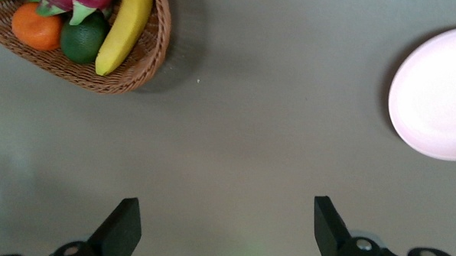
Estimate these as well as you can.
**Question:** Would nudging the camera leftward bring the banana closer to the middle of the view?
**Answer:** Yes

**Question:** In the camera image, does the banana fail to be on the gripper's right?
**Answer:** Yes

